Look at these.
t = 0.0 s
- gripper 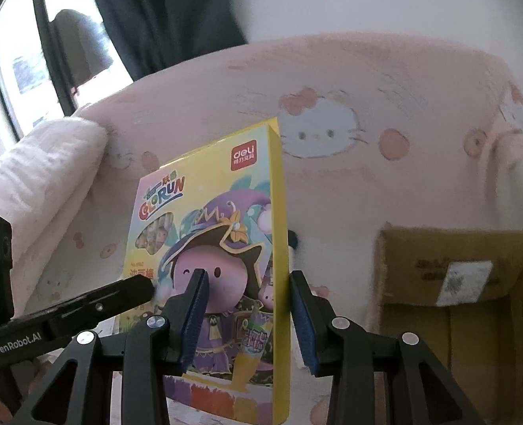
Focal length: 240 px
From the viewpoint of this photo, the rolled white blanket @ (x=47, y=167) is 0.441 m away.
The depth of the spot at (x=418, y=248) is 0.253 m.
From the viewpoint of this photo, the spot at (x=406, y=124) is 0.418 m away.
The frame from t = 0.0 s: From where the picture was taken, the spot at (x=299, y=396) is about 0.284 m away.
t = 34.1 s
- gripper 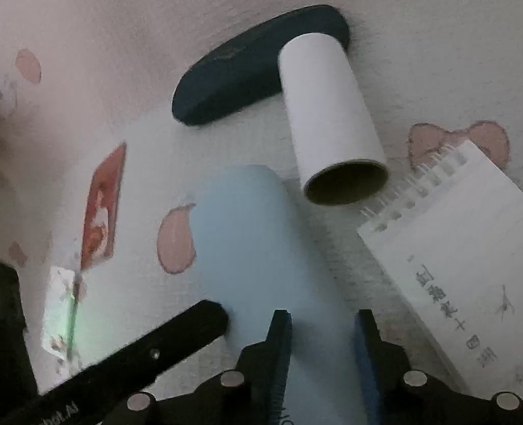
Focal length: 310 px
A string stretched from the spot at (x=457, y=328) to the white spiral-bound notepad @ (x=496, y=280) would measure 0.026 m.
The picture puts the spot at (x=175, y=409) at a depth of 0.069 m.
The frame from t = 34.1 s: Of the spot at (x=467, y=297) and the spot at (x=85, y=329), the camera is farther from the spot at (x=85, y=329).
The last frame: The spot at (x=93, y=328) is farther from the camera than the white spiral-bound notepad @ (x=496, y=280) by 0.185 m.
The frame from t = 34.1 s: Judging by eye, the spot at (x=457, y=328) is 0.102 m from the camera.
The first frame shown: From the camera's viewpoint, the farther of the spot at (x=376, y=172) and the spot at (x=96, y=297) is the spot at (x=376, y=172).
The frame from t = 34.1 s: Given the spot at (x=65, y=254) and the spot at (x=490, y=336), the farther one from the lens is the spot at (x=65, y=254).
